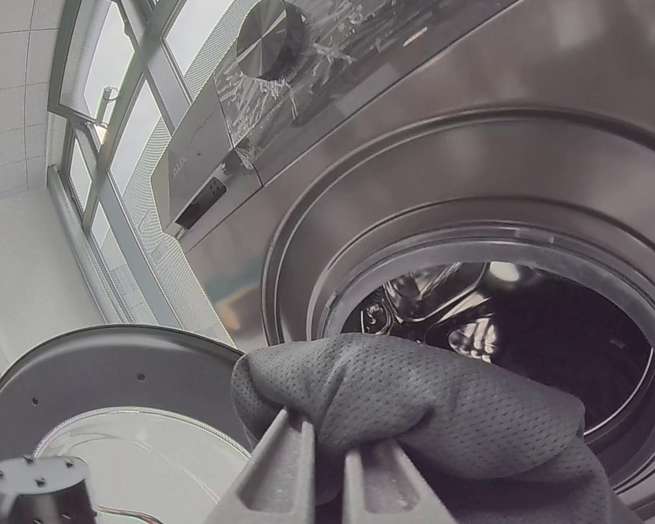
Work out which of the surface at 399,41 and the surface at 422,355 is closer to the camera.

The surface at 422,355 is closest.

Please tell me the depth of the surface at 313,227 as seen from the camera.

Estimated at 246 mm.

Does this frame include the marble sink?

No

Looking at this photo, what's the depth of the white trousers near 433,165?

I can't see the white trousers here.

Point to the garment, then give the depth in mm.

450,441, 69 mm

